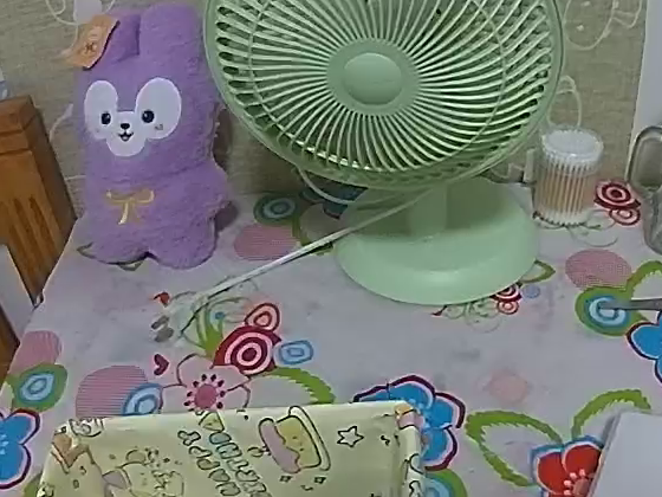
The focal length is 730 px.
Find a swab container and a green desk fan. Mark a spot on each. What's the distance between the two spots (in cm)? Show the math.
Swab container: at (568, 175), depth ≈ 60.6 cm
Green desk fan: at (384, 75), depth ≈ 39.2 cm
Gap in the image plane ≈ 15.4 cm
Depth gap = 60.6 - 39.2 = 21.4 cm
Distance = sqrt(gap in the image plane^2 + depth gap^2) = sqrt(15.4^2 + 21.4^2) = 26.4 cm
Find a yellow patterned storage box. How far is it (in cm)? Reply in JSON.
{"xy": [231, 453], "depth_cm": 38.5}
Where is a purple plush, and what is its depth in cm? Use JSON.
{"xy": [148, 146], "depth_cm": 55.0}
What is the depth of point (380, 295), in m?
0.58
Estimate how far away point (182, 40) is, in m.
0.54
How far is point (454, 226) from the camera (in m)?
0.61
